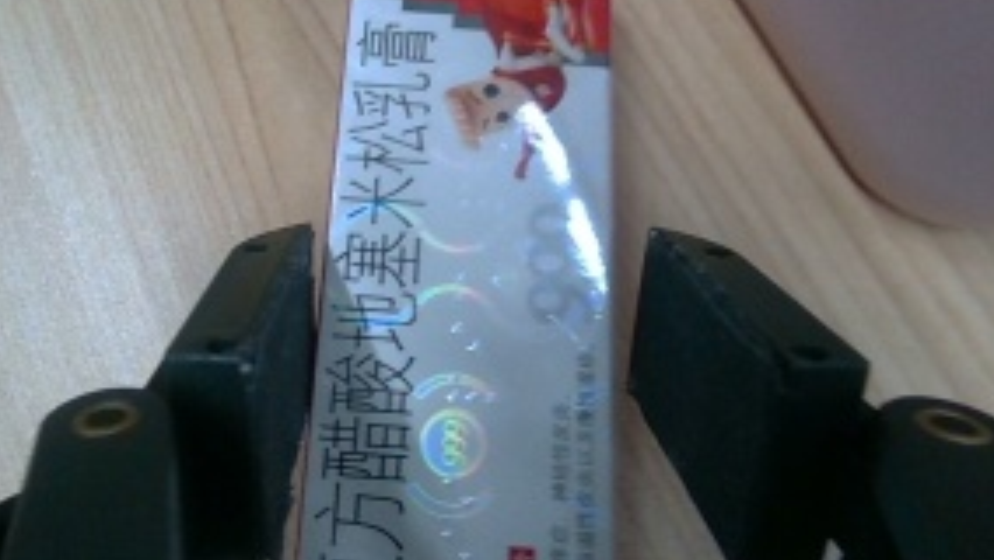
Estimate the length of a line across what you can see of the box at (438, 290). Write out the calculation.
Physical size ≈ 3.3 cm
Opposite edges: (327, 290), (610, 290)
Size in pixels = 610 − 327 = 283 px
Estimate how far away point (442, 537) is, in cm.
7.9
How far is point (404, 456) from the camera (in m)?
0.08
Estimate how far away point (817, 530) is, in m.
0.07
